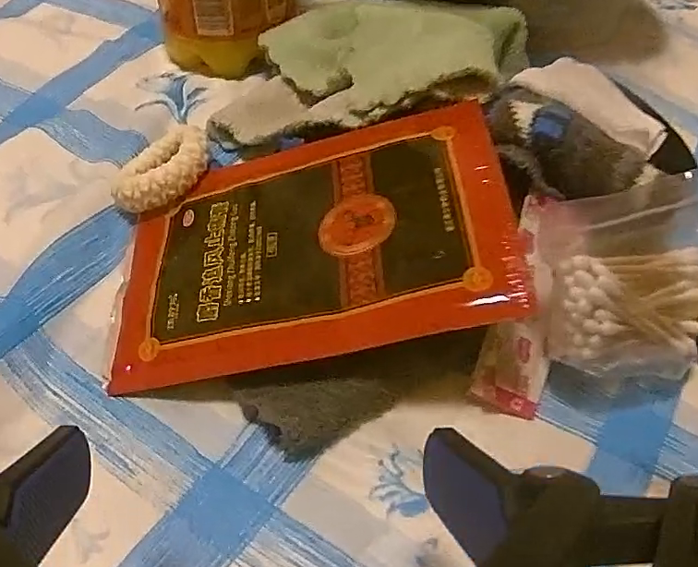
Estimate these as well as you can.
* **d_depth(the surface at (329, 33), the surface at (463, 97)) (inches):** 3
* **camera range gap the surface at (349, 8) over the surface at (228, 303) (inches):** 4
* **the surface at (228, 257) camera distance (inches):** 11
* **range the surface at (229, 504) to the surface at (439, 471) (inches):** 5
